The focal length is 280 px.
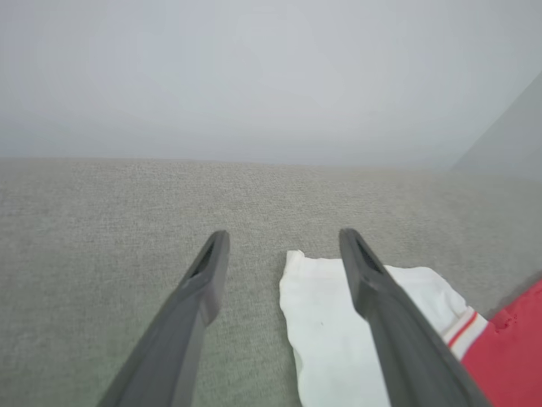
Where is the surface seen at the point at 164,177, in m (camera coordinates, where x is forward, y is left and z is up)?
(0.293, 0.111, 0.027)

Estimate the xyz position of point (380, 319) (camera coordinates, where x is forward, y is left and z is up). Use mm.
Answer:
(72, -28, -30)

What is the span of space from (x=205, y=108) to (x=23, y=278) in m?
0.268

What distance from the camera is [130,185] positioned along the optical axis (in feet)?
0.910

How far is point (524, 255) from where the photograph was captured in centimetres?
32.5

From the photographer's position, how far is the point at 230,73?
13.74 inches

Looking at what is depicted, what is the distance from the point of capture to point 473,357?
0.214 meters

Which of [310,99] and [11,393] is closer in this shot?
[11,393]

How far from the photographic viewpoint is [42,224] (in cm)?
23.0

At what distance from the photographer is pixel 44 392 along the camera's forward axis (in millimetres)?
157

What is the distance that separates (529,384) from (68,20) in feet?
1.752

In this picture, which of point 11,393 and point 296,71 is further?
point 296,71

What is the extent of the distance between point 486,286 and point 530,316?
4.5 centimetres

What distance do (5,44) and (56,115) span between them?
0.087 m

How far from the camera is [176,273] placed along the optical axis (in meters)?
0.220

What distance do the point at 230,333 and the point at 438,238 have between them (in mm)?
251

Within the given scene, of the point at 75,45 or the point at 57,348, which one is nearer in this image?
the point at 57,348

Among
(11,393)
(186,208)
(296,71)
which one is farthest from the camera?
(296,71)

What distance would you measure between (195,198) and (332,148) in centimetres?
27.1

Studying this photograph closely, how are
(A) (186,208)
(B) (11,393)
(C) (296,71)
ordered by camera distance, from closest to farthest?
1. (B) (11,393)
2. (A) (186,208)
3. (C) (296,71)

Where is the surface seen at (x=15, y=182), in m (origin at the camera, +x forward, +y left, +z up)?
(0.255, 0.230, 0.019)

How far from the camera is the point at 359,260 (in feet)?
0.285

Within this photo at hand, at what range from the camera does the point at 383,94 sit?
0.405 m
